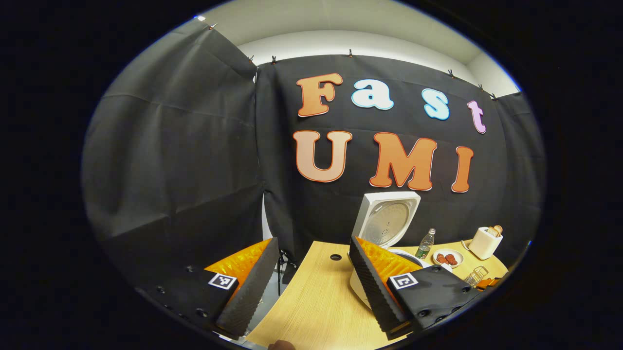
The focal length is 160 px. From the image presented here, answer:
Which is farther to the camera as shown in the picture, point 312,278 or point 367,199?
point 312,278

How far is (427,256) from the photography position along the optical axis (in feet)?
1.709

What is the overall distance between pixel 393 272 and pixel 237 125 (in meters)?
0.862

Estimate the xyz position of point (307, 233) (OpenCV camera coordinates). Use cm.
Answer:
(-2.6, 42.3, 96.3)

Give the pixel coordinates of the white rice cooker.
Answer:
(362, 286)

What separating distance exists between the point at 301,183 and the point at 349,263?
0.552 m

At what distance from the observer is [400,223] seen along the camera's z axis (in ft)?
1.367

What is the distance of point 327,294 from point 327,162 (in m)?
0.681

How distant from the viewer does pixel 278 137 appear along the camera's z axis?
897 millimetres

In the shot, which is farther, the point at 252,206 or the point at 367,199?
the point at 252,206

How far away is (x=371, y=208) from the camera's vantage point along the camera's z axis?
1.186 feet

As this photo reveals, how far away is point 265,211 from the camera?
95.5 cm

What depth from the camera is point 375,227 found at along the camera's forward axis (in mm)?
399

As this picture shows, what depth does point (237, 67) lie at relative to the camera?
2.089 ft

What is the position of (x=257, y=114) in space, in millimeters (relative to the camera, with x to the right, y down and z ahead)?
(-344, -450, 874)

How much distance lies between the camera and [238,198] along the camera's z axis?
688 mm

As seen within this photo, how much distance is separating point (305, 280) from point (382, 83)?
113.0 centimetres

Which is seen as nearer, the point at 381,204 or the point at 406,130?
the point at 381,204
